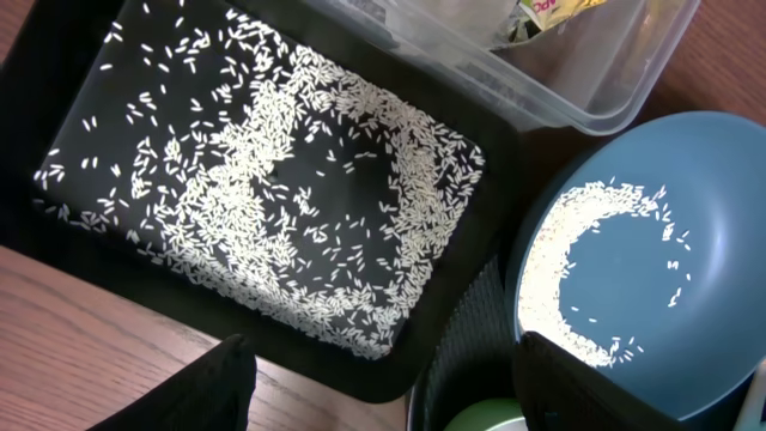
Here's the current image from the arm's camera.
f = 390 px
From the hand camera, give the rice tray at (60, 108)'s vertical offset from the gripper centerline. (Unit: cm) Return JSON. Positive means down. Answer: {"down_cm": -2.9}
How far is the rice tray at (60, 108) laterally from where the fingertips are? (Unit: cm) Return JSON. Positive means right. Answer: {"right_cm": -19.5}
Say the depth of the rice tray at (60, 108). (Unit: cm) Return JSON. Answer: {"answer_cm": 23.0}
